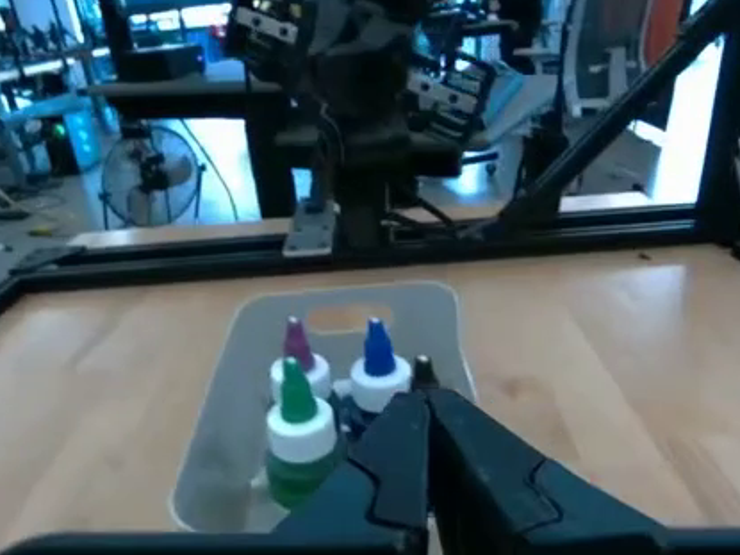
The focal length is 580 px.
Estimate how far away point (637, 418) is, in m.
0.361
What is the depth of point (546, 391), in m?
0.392
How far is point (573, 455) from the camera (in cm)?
33.7
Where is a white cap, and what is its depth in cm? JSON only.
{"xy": [300, 441], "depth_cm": 22.6}
